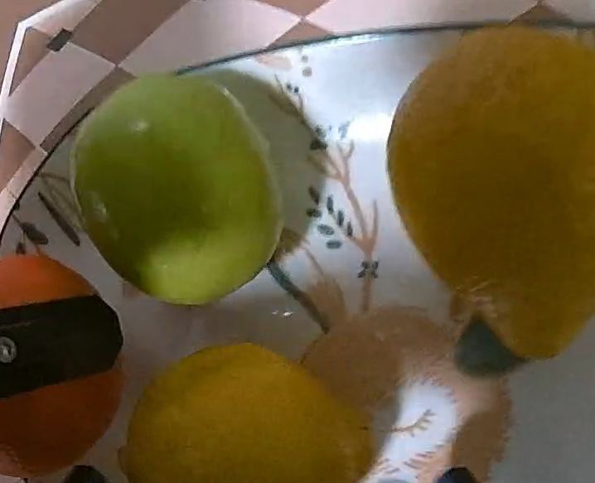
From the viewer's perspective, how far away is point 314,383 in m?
0.106

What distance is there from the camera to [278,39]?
6.94 inches

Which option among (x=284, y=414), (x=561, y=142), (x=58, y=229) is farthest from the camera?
(x=58, y=229)

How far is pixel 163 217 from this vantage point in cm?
11.3

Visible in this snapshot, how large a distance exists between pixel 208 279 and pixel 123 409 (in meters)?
0.069

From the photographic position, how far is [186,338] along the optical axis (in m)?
0.156

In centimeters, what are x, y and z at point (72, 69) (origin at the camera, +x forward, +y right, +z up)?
(21.3, -10.1, 8.4)

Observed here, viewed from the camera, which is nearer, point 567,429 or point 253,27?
point 567,429

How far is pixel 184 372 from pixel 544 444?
93mm

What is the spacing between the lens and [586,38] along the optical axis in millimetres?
114

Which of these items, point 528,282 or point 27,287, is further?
point 27,287

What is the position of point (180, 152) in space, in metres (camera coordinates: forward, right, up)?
(0.111, -0.026, 0.020)

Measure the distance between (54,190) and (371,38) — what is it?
118 millimetres

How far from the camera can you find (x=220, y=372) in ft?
0.346

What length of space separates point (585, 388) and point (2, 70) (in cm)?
29.6

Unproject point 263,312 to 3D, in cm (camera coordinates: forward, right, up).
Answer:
(14.9, -1.0, -2.1)

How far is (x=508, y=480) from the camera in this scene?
11.6 cm

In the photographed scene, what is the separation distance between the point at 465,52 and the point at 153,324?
0.124 m

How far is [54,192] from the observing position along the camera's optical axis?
170mm

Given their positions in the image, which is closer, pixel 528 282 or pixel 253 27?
pixel 528 282

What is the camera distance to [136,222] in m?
0.113

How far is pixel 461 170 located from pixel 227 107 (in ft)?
0.195

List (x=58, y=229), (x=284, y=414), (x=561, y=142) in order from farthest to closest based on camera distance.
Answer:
(x=58, y=229)
(x=284, y=414)
(x=561, y=142)
